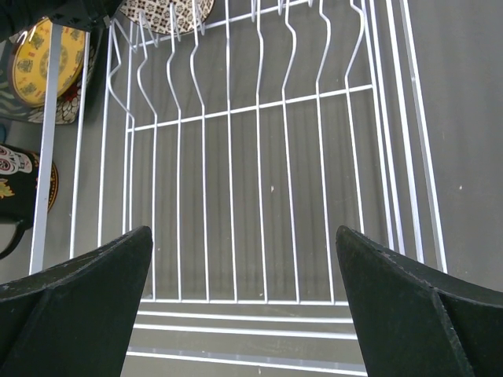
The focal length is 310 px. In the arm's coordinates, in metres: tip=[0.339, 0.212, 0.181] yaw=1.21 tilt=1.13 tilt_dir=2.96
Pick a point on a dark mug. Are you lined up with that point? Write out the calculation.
Dark mug: at (20, 164)
Going straight down, the gripper lands at: (301, 247)
Offset right in the picture ≈ -0.339 m
Offset up in the picture ≈ 0.102 m
Picture right, in the arm's axes = (cos(yaw), sin(yaw)) = (cos(1.21), sin(1.21)) = (0.353, 0.936)
Picture up, in the arm's axes = (-sin(yaw), cos(yaw)) = (-0.936, 0.353)
Move = offset right × picture right + offset up × picture up = -0.339 × (0.353, 0.936) + 0.102 × (-0.936, 0.353) = (-0.215, -0.281) m
Target = tip + move = (0.339, 0.212) + (-0.215, -0.281) = (0.124, -0.069) m
Distance to move = √((-0.215)² + (-0.281)²) = 0.354 m
Lined up (within 0.02 m)? 0.354 ≥ 0.02, so no
